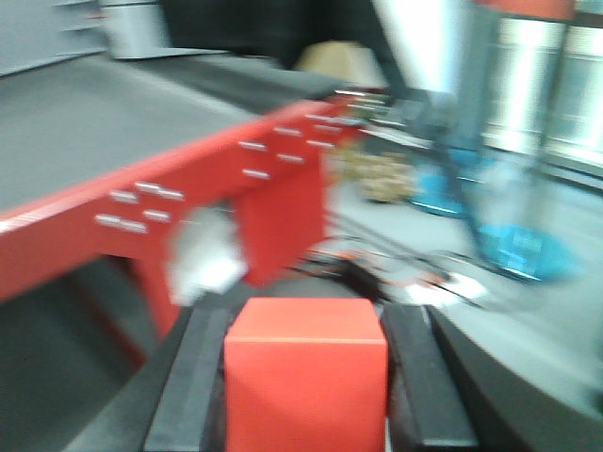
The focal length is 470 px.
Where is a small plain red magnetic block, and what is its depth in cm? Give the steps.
Position in the image: (306, 358)
Opposite edges: (226, 374), (385, 374)
Apparent size = 385 - 226 = 159 px
Physical size ~ 3.3 cm
Depth = focal length * physical size / apparent size = 470 * 3.3 / 159 = 9.8 cm
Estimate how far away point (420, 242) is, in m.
2.003
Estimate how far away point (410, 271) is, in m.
1.831
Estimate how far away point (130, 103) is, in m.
0.945
